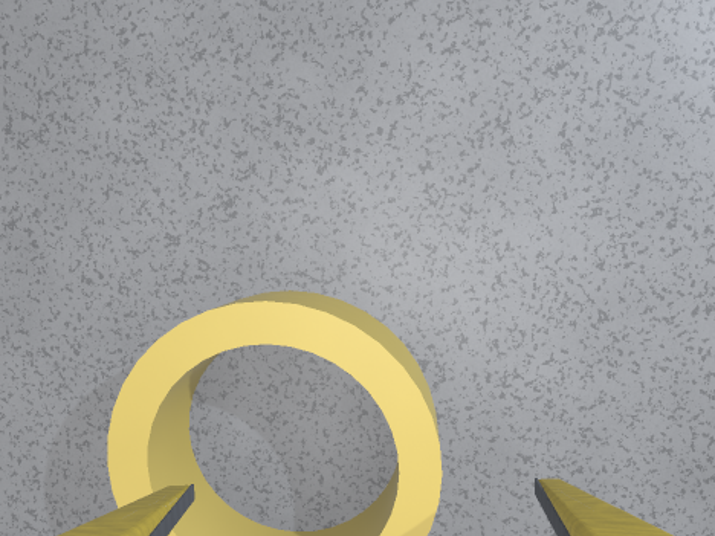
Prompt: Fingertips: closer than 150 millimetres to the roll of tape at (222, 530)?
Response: Yes.

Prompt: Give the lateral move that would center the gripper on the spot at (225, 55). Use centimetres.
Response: Approximately 4.6 centimetres left.

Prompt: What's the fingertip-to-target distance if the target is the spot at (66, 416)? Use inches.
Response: Distance is 4.7 inches.

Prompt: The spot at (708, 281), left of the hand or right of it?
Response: Right, no doubt.

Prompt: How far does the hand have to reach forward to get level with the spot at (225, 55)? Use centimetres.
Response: 4.2 centimetres.

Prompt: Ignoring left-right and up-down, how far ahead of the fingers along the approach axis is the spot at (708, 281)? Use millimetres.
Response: I'd say 35 millimetres.

